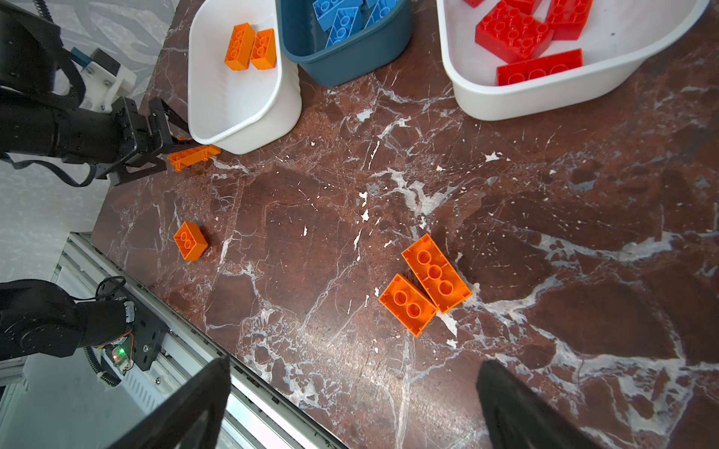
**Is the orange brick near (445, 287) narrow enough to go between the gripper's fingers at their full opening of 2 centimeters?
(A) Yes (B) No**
(B) No

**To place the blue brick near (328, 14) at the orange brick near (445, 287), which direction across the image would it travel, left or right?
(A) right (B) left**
(A) right

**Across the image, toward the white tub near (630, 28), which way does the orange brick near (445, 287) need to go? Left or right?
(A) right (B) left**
(A) right

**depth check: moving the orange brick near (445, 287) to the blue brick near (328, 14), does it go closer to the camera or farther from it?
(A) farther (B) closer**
(A) farther

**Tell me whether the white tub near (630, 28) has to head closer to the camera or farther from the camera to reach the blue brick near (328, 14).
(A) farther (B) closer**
(A) farther

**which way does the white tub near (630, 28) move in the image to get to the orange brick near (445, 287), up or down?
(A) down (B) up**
(A) down

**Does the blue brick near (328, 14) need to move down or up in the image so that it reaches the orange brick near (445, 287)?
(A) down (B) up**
(A) down

